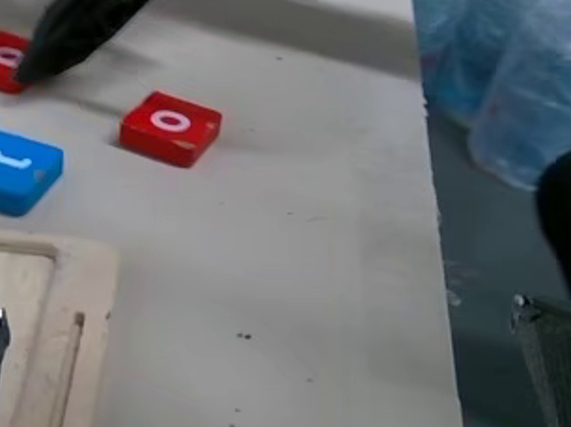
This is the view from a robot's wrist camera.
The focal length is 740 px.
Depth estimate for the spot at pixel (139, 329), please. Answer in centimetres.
The depth is 19.6 cm.
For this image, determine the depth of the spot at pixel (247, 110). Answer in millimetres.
Its depth is about 308 mm.
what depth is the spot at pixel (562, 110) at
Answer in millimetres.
Close to 1048 mm.
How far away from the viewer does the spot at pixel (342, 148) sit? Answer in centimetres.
Roughly 29.8 cm from the viewpoint.
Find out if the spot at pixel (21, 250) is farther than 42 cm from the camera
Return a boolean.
False
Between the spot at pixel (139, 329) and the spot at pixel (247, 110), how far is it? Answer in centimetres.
I'd say 13.6 cm.
